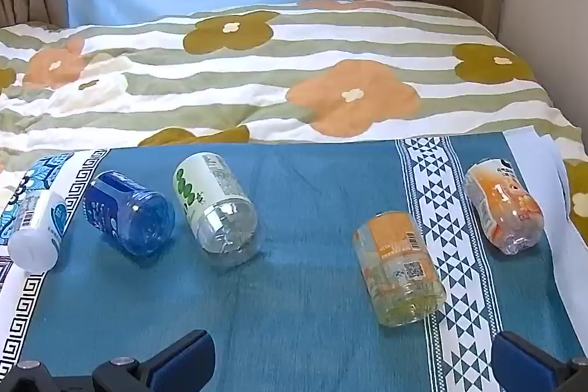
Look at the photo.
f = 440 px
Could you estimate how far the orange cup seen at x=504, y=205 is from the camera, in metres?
0.391 metres, roughly.
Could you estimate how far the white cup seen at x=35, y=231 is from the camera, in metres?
0.362 metres, roughly.
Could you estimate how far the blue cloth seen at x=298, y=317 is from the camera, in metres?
0.373 metres, roughly.
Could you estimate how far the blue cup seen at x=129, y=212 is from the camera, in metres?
0.372 metres, roughly.
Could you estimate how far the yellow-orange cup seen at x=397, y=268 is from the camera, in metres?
0.337 metres, roughly.
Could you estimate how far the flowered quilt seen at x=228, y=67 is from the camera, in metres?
0.996 metres, roughly.
